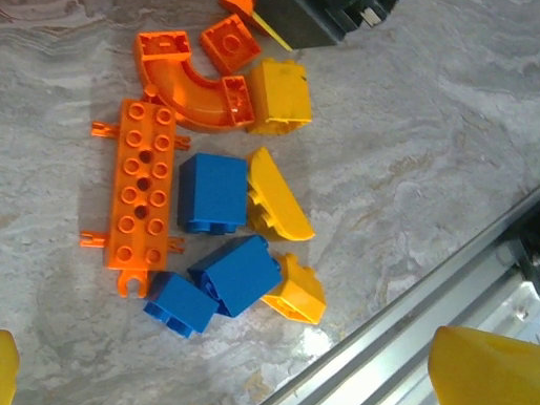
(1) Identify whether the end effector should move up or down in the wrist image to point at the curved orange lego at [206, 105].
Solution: Up
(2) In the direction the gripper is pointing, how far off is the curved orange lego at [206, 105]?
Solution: 19.3 centimetres
